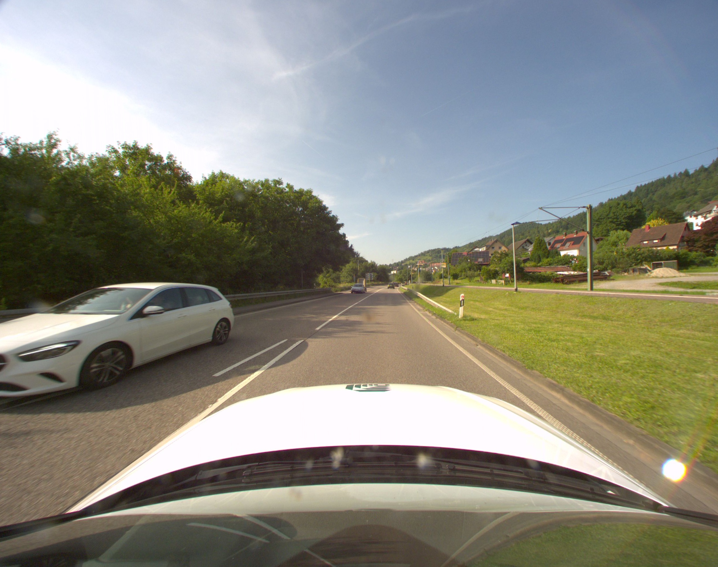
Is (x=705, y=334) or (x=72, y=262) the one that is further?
(x=72, y=262)

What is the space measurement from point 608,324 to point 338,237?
2669 centimetres

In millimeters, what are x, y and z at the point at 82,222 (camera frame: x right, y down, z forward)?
(-9694, -2028, 9234)

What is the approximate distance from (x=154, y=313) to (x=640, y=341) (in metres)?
10.3

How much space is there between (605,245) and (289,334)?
332 ft

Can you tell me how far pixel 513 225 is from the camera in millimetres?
17762

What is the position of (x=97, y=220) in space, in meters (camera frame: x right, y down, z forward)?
(-10.01, -2.27, 10.08)

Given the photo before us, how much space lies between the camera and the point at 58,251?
801cm

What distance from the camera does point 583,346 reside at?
561cm

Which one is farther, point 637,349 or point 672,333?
point 672,333

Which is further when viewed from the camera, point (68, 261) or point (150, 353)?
point (68, 261)

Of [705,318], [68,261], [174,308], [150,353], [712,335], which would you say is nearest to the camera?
[150,353]

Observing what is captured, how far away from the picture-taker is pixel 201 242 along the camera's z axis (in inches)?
563

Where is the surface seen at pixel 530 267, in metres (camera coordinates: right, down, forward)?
(30.64, -2.64, 49.33)

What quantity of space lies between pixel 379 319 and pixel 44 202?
12.4 metres

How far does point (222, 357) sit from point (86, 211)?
8.67 metres

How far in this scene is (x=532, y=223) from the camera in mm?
22003

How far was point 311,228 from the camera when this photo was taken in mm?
30226

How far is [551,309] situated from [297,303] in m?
15.8

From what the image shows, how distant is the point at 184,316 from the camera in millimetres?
5496

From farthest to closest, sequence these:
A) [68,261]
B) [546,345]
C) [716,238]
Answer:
[716,238], [68,261], [546,345]

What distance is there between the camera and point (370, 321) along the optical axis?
436 inches

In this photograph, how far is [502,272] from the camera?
45435mm
